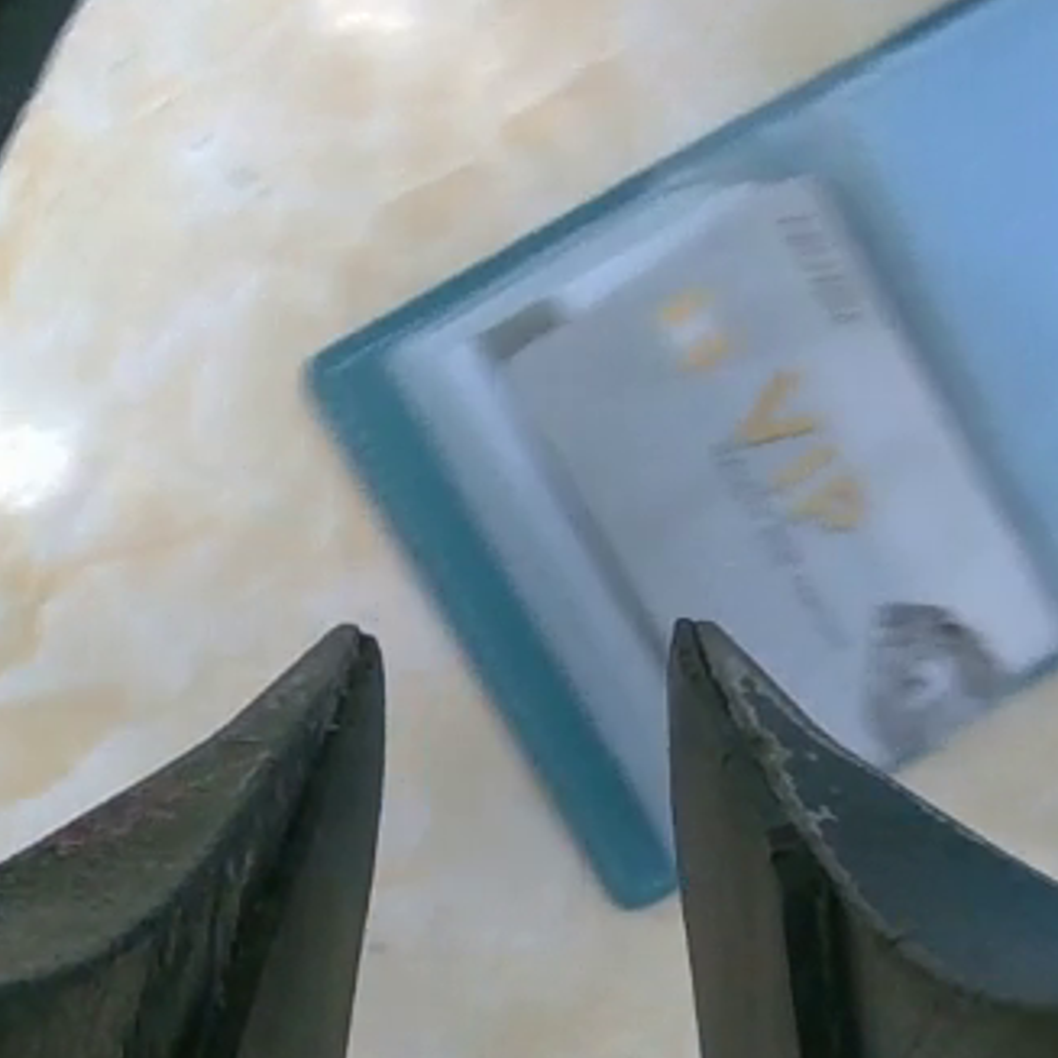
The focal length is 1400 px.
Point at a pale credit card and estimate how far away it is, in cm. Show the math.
Pixel: (726, 399)
Edge pixels: (650, 265), (921, 747)
Apparent span = √((921 − 650)² + (747 − 265)²) = 553 px
Real span ≈ 8.6 cm
Depth = focal length × real span / apparent span = 1400 × 8.6 / 553 = 21.8 cm
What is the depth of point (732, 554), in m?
0.210
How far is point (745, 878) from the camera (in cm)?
9.9
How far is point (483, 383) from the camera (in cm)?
20.2
